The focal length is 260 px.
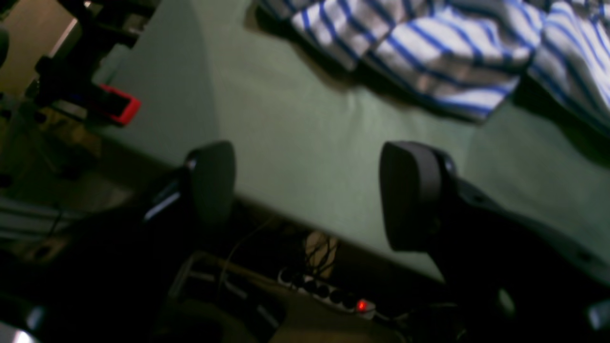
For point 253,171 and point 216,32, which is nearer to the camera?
point 253,171

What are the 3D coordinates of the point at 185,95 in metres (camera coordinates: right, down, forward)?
(-0.123, -0.078, 0.255)

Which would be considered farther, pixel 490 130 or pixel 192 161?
pixel 490 130

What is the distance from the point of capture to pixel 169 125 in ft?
0.811

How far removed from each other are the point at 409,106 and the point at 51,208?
62.3cm

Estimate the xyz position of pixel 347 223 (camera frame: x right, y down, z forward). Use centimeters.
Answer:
(2.8, 3.7, 19.8)

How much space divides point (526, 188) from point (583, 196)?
0.120 feet

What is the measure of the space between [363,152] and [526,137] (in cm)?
12.2

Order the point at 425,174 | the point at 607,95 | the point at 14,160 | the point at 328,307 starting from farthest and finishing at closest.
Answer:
the point at 14,160 > the point at 328,307 > the point at 607,95 > the point at 425,174

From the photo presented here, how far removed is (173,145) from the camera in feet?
0.787

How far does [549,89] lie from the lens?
18.3 centimetres

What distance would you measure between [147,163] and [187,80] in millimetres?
91

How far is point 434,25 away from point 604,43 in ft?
0.458

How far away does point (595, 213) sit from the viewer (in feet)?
0.573

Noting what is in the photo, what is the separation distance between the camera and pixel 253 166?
0.222 metres

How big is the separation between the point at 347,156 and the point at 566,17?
19.0 cm

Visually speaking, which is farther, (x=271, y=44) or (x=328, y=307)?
(x=328, y=307)

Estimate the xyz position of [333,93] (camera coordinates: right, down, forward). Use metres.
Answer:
(0.021, -0.072, 0.230)

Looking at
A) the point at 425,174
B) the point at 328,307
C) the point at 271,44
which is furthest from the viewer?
the point at 328,307

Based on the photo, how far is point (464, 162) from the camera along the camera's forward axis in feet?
0.645

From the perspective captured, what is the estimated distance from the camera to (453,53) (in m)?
0.182

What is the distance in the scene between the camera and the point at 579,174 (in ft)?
0.597

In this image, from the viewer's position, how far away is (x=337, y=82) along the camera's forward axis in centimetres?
23.2
